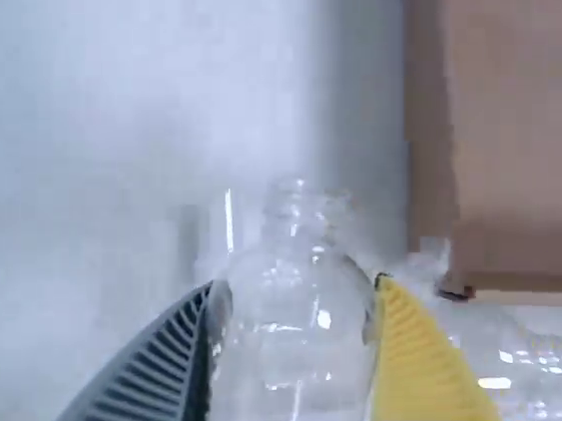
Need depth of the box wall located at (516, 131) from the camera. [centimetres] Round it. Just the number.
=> 21
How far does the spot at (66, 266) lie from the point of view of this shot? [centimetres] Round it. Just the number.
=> 20
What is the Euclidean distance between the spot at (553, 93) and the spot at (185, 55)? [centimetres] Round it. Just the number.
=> 17
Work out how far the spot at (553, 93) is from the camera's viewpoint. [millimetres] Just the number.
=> 210
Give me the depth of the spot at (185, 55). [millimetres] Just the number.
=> 218
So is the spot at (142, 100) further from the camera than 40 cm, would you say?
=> No.
